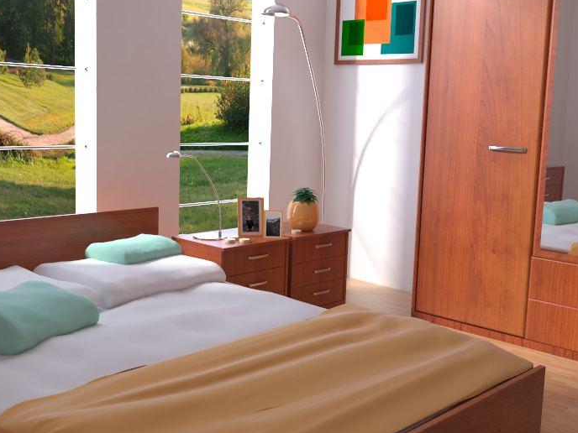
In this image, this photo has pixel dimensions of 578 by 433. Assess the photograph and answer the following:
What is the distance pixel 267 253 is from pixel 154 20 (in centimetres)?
132

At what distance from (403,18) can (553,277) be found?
5.81 feet

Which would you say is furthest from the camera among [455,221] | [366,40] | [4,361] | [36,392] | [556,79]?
[366,40]

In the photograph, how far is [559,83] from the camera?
127 inches

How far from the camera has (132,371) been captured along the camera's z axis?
203cm

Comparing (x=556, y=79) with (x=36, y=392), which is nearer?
(x=36, y=392)

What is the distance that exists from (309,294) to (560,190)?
4.33ft

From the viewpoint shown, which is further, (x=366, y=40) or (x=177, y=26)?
(x=366, y=40)

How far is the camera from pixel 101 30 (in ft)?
11.6

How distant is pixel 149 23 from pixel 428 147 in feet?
5.00

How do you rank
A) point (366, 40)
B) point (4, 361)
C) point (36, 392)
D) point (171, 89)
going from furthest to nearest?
point (366, 40)
point (171, 89)
point (4, 361)
point (36, 392)

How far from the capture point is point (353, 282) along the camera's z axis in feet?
15.1

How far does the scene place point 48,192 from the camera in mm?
5616

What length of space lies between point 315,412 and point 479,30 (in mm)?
2282

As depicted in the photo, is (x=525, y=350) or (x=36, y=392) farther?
(x=525, y=350)

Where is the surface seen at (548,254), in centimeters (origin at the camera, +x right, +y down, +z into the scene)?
(115, 17, 332)

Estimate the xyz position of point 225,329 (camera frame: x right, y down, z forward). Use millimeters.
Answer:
(-216, 385, 2542)

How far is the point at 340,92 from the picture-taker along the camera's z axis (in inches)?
183

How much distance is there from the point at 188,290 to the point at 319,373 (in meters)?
1.07

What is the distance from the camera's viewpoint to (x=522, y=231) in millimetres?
3399

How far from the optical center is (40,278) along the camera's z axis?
284cm

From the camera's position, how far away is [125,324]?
8.18 ft

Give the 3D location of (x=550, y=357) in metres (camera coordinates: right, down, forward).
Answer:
(1.16, 0.63, 3.31)
